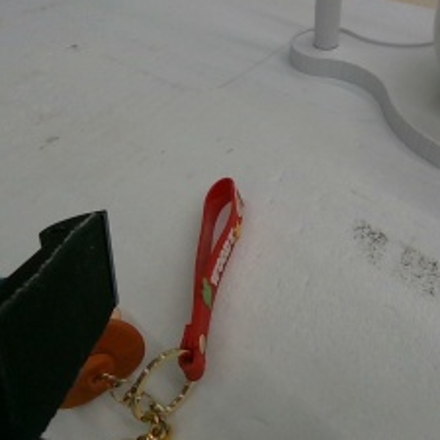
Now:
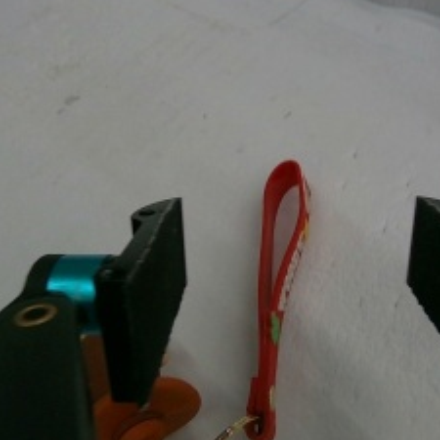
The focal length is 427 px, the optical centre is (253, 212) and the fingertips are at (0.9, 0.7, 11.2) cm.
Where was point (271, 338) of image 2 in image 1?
[203, 299]
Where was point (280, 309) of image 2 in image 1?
[213, 283]
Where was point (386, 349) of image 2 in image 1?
[297, 314]
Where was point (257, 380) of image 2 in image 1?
[189, 326]
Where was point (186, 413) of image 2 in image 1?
[134, 356]
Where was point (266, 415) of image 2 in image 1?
[196, 353]
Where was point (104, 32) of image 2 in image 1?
[83, 90]
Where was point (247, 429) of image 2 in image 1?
[180, 360]
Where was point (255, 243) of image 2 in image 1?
[195, 242]
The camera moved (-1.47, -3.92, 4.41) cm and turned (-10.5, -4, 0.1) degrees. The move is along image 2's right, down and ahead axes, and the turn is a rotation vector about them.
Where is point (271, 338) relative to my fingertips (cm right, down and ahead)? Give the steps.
In image 1: (203, 299)
Lens distortion: small
With the camera's turn undone = (203, 299) rotated by (10.5, 4, -0.1) degrees = (234, 219)
Shift in y = 219 - 338 = -119 px
Pixels from centre = 219 - 212 = 7 px
Depth = (focal length * move down - pixels from centre * move ahead) / shift = (427 * (-3.92) - 7 * 4.41) / (-119) = (-1673.84 - 30.87) / (-119) = -1704.71 / (-119) = 14.3 cm
Right of the camera = (x - centre x) * depth / focal length = (271 - 253) * 14.3 / 427 = 0.6 cm
Down from the camera = (y - centre y) * depth / focal length = (338 - 212) * 14.3 / 427 = 4.2 cm
From the fingertips = (right, down, depth) - fingertips = (0.6, 4.2, 14.3) - (0.9, 0.7, 11.2) = (-0.3, 3.5, 3.1) cm
If I closed now, would that point be between the fingertips? no
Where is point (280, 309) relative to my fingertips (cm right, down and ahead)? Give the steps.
In image 1: (213, 283)
Lens distortion: small
With the camera's turn undone = (213, 283) rotated by (10.5, 4, -0.1) degrees = (243, 204)
Shift in y = 204 - 309 = -105 px
Pixels from centre = 204 - 212 = -8 px
Depth = (focal length * move down - pixels from centre * move ahead) / shift = (427 * (-3.92) - (-8) * 4.41) / (-105) = (-1673.84 - (-35.28)) / (-105) = -1638.56 / (-105) = 15.6 cm
Right of the camera = (x - centre x) * depth / focal length = (280 - 253) * 15.6 / 427 = 1.0 cm
Down from the camera = (y - centre y) * depth / focal length = (309 - 212) * 15.6 / 427 = 3.5 cm
From the fingertips = (right, down, depth) - fingertips = (1.0, 3.5, 15.6) - (0.9, 0.7, 11.2) = (0.1, 2.8, 4.4) cm
If I closed now, would that point be between the fingertips? no
